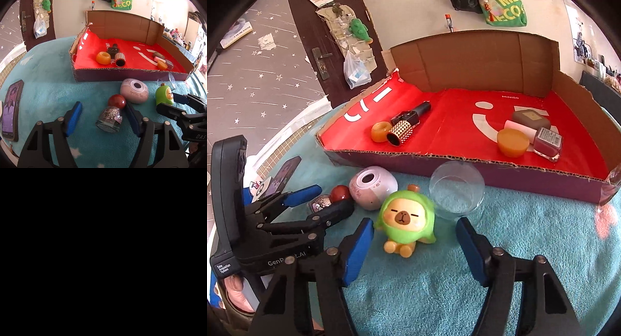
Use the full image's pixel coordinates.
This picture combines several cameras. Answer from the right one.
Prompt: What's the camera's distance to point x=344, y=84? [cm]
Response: ~91.5cm

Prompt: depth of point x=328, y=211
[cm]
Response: ~12.9cm

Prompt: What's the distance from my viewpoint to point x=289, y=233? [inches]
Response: ~3.9in

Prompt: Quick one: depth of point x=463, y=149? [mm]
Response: ~171mm

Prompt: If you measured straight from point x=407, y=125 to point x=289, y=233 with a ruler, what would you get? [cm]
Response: ~18.9cm

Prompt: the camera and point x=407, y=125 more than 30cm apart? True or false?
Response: false

